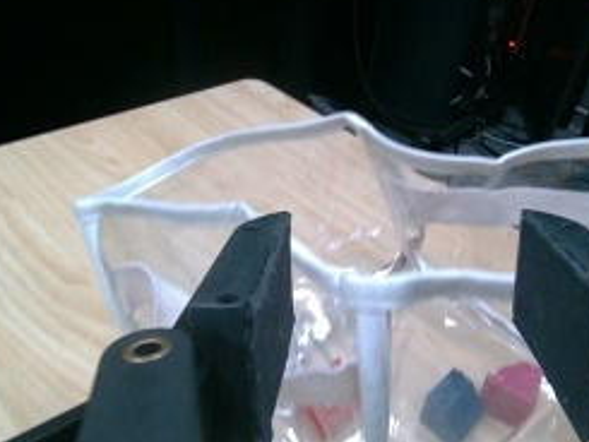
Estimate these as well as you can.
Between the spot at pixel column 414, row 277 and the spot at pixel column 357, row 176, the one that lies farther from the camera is the spot at pixel column 357, row 176.
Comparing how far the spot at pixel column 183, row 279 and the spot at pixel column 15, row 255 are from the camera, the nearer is the spot at pixel column 183, row 279.
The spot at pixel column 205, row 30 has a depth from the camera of 1.548m.
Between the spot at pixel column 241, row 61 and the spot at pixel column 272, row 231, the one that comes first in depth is the spot at pixel column 272, row 231.
